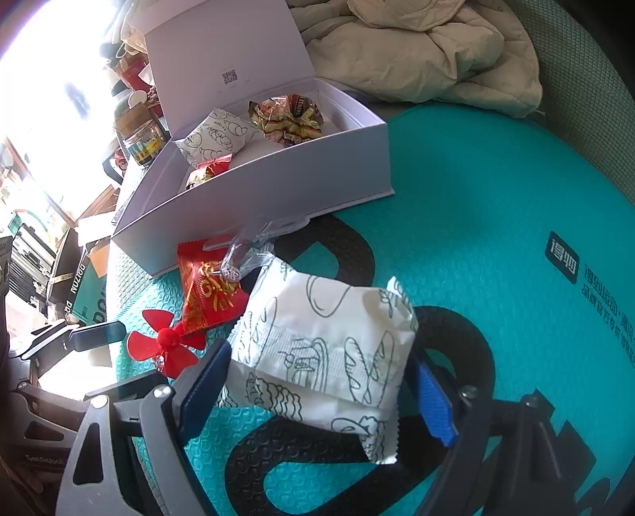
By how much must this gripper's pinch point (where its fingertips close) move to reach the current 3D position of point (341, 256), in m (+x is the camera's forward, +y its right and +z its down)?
(0.030, 0.016, -0.049)

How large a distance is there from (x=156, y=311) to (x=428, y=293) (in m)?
0.170

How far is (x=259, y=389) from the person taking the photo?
0.096 metres

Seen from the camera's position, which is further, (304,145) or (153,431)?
(304,145)

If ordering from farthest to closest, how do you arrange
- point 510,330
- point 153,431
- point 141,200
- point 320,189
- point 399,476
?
point 141,200
point 320,189
point 510,330
point 399,476
point 153,431

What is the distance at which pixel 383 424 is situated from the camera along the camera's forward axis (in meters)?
0.085

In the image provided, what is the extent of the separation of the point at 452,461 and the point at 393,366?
0.162ft

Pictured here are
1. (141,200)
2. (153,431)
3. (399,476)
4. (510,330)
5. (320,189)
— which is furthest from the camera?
(141,200)

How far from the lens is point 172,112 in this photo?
251 millimetres

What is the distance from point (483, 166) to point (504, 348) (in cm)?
17.3

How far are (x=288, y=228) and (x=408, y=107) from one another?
0.890ft

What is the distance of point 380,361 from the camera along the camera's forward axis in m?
0.089

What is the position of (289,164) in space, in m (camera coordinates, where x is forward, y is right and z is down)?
(0.140, -0.016, -0.068)

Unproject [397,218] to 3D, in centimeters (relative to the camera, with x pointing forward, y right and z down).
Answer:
(16.5, 5.9, -4.0)

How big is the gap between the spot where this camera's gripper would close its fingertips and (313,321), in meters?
0.037

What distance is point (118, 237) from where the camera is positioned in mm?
145

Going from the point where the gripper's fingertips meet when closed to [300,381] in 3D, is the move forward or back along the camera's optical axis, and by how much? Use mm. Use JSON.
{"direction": "back", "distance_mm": 38}

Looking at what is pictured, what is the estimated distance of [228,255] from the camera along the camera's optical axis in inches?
5.16

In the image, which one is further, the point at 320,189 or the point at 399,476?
the point at 320,189

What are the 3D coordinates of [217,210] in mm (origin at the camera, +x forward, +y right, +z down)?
(154, -67, -44)

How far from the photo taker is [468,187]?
0.551ft

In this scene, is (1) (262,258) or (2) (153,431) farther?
(1) (262,258)

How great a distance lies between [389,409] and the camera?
0.086m

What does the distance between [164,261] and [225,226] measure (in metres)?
0.067

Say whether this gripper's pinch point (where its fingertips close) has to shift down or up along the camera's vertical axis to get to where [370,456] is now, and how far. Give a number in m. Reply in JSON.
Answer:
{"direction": "down", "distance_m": 0.043}

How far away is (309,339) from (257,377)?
29 mm

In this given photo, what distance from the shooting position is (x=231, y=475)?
99 mm
